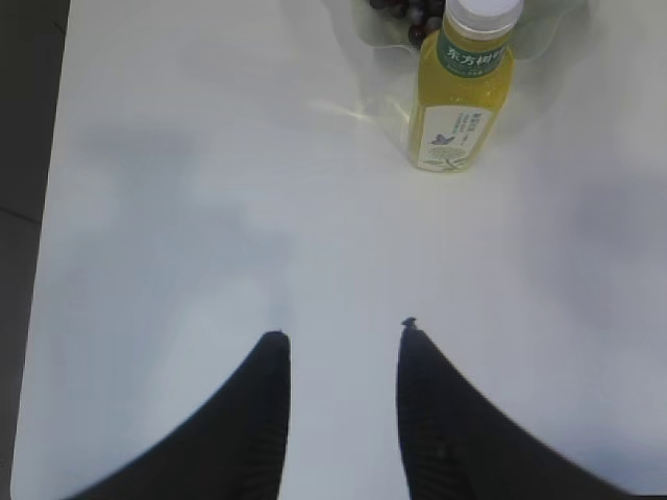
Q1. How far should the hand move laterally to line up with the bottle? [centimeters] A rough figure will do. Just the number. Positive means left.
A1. -8

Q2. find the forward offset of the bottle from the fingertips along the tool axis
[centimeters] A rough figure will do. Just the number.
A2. 22

